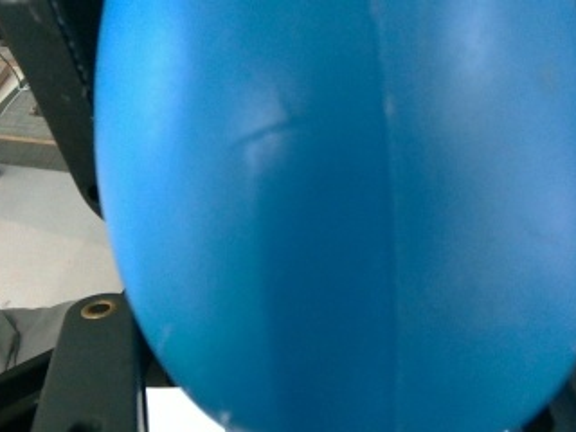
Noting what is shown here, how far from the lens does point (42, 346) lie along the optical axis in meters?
0.380

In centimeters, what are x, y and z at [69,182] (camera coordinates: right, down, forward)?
(-73.6, -11.2, 127.7)

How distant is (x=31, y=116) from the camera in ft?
4.680

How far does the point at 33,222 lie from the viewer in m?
1.179

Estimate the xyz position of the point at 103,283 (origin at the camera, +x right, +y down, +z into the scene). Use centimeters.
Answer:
(-51.3, 18.7, 106.1)

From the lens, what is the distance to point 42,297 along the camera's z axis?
103.9cm

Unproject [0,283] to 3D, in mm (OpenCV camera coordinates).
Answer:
(-814, 191, 1064)

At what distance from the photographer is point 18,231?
3.814 feet

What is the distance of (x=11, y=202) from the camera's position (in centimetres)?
122.5

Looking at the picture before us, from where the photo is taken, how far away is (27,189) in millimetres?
1253

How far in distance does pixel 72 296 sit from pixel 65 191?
0.391 metres

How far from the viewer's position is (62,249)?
44.29 inches

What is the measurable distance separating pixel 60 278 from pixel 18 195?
0.383m

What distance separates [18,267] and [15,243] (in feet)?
0.298

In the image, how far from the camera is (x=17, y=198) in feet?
4.049
